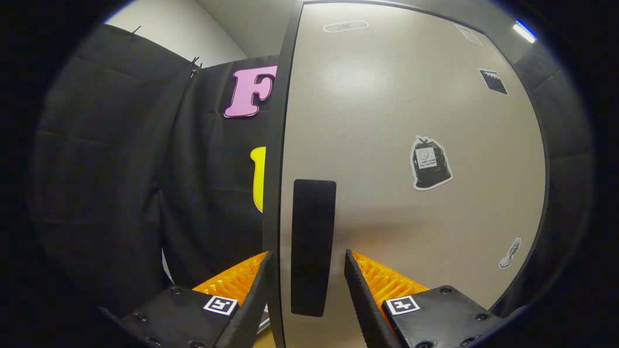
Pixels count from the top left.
line length the surface at (221, 138) to the surface at (212, 243) = 59.6 cm
3D dist the surface at (222, 247) to the surface at (237, 161) = 48.9 cm
the surface at (458, 147) depth from viewpoint = 13.7 cm
